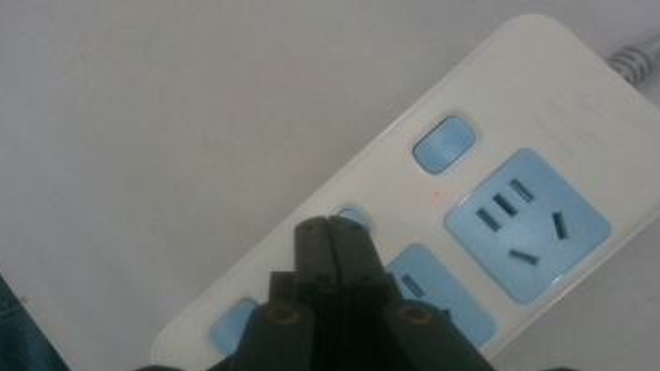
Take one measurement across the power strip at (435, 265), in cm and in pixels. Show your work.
Real span ≈ 6.8 cm
Opposite edges: (347, 166), (504, 343)
Span in the image = √((504 - 347)² + (343 - 166)²) = 237 px
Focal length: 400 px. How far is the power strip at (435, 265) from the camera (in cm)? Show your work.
Distance from the camera = focal length × real span / span in the image = 400 × 6.8 / 237 = 11.5 cm
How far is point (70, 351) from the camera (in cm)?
16.2
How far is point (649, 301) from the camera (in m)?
0.14
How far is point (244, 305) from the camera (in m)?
0.12
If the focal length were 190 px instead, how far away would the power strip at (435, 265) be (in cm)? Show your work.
Distance from the camera = focal length × real span / span in the image = 190 × 6.8 / 237 = 5.5 cm
